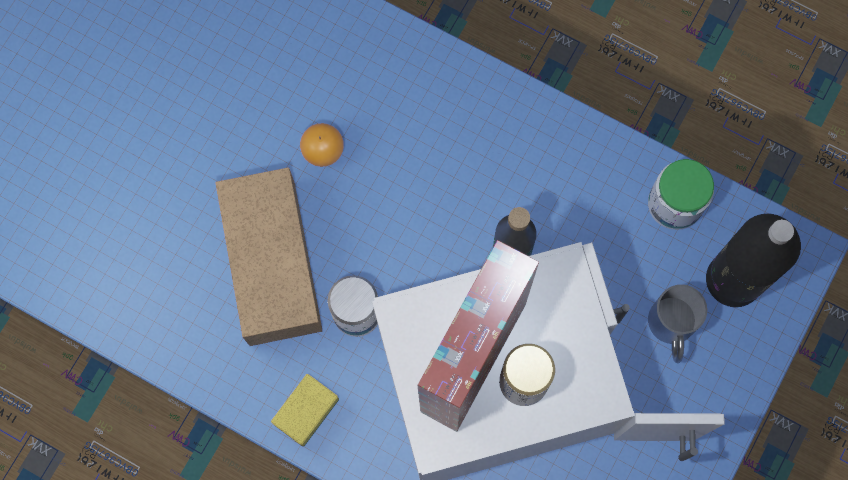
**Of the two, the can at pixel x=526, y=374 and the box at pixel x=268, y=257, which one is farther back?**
The box.

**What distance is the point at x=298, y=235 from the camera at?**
~209 cm.

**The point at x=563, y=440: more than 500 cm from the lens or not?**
No.

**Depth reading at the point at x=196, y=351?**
~214 cm.

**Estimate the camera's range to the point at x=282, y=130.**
~222 cm.

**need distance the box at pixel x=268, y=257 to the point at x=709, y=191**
~66 cm.

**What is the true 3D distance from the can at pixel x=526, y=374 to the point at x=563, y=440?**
~23 cm.

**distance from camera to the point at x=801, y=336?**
~213 cm.

